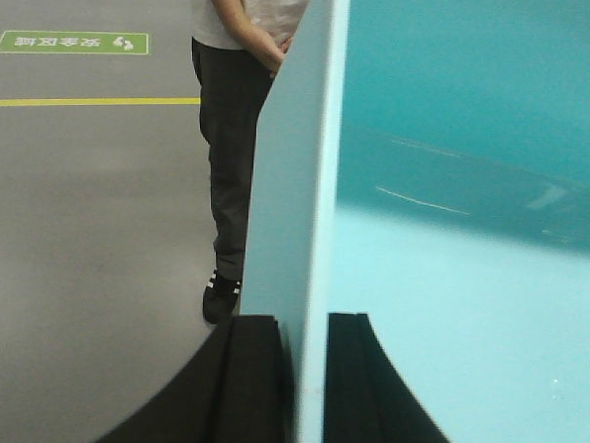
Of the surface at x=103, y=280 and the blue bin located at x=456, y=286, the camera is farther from the surface at x=103, y=280.
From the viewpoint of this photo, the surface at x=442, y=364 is 23.4 cm away.
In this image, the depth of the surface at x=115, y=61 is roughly 251.7 cm.
